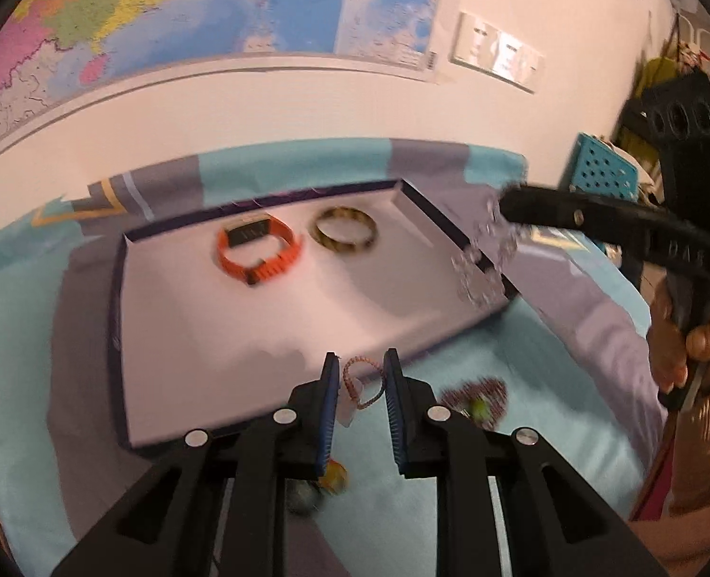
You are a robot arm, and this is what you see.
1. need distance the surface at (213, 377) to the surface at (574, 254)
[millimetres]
461 mm.
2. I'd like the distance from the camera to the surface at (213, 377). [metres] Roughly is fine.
0.16 m.
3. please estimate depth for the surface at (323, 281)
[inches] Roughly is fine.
9 in.
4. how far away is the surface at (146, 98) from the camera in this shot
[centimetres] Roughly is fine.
20 cm.
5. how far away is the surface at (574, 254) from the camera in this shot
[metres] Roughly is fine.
0.34 m.
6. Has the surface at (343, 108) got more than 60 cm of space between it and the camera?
No.
